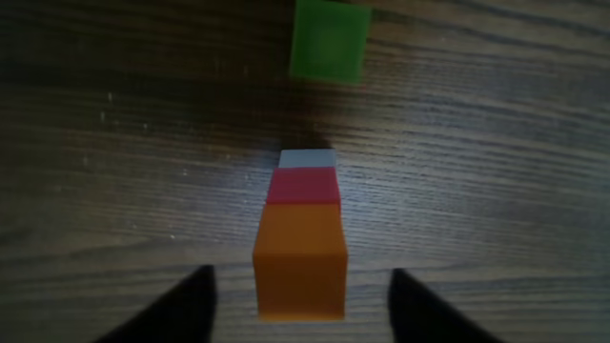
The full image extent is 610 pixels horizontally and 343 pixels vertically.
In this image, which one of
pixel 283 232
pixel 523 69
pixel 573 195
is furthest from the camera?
pixel 573 195

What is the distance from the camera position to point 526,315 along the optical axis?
19.5cm

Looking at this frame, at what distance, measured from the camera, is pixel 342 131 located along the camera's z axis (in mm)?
148

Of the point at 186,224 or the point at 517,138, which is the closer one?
the point at 517,138

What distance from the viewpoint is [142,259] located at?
0.594 ft

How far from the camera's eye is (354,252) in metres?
0.177

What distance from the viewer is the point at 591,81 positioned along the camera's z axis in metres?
0.138

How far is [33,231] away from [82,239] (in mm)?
27

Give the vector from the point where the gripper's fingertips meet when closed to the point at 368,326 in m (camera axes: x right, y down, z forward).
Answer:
(0.046, 0.065, 0.104)

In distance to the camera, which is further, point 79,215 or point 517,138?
point 79,215

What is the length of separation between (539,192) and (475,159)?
1.67 inches

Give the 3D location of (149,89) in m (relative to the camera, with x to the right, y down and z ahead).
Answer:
(-0.068, -0.038, 0.141)

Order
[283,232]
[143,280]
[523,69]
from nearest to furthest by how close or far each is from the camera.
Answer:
[283,232]
[523,69]
[143,280]

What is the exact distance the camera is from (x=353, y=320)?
7.84 inches

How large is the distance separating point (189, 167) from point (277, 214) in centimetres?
7.6

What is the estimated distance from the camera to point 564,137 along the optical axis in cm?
14.8

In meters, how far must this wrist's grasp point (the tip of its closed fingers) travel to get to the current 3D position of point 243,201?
0.077

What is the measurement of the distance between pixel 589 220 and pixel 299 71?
0.178 metres

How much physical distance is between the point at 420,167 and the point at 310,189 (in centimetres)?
7.2

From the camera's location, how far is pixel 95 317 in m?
0.201

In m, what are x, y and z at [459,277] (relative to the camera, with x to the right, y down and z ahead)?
(0.097, 0.063, 0.183)

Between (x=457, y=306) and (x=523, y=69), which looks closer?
(x=523, y=69)

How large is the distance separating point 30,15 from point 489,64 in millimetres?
198

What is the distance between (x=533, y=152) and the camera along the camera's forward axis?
152 millimetres

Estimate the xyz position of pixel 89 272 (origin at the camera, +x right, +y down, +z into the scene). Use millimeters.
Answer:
(-127, 61, 186)

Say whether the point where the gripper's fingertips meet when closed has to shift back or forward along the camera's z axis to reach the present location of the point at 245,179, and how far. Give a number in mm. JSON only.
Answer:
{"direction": "forward", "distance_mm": 63}

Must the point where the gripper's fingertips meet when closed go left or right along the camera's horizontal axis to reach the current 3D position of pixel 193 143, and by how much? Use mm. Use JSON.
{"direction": "left", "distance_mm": 52}
